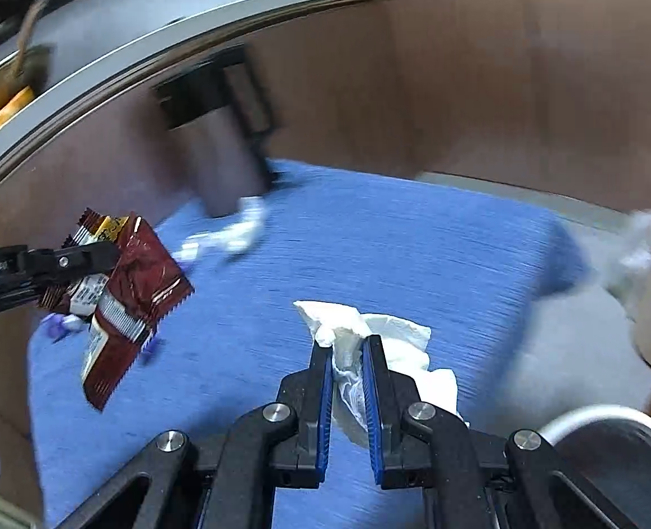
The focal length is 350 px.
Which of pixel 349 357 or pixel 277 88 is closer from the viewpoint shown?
pixel 349 357

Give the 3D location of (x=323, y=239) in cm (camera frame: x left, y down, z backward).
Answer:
(0.2, -2.8, -39.0)

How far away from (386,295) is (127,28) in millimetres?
1235

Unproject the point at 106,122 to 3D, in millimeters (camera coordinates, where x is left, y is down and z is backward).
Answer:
(400, -250, -490)

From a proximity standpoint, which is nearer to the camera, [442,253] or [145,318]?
[145,318]

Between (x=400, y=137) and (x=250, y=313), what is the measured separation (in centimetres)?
91.8

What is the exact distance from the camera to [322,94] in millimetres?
809

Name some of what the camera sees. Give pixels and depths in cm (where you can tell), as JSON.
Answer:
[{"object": "crumpled white tissue", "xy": [385, 339]}, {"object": "mat", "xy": [408, 249], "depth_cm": 32.8}, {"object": "white-rimmed bin", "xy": [615, 462]}]

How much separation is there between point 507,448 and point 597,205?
1.04 meters

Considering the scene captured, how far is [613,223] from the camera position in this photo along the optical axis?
0.74 metres

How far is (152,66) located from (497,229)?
63.5 centimetres

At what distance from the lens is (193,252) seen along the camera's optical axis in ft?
1.46

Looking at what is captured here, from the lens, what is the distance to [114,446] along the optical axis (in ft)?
0.82

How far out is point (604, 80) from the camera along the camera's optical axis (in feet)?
1.75

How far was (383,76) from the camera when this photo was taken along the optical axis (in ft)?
3.05

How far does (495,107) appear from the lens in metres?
0.82

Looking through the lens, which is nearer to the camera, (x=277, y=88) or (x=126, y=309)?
(x=126, y=309)

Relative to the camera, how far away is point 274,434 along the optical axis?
0.235ft
